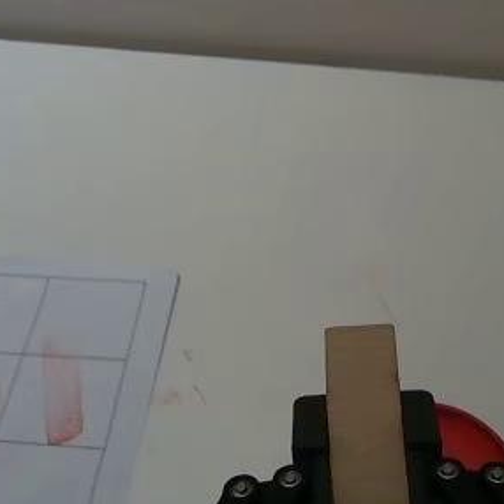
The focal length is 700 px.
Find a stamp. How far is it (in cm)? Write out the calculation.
Location: (365, 423)
Endpoints: (329, 431), (403, 427)
Size in pixels = √((403 − 329)² + (431 − 427)²) = 74 px
Physical size ≈ 1.7 cm
Distance = focal length × physical size ÷ size in pixels = 700 × 1.7 ÷ 74 = 16.1 cm
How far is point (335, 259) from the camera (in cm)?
31.0
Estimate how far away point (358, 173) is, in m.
0.334
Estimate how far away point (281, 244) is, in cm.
31.3
